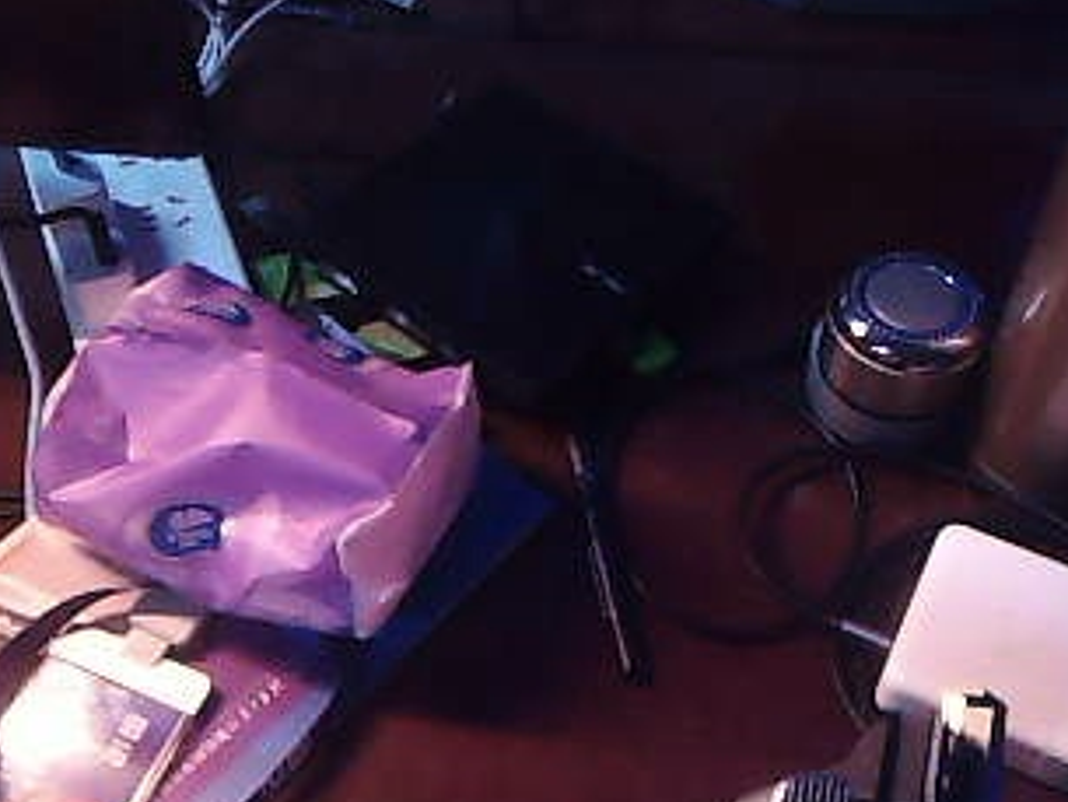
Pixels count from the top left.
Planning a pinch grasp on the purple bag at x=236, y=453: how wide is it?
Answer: 14.5 centimetres
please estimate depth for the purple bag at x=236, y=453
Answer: 54.8 centimetres
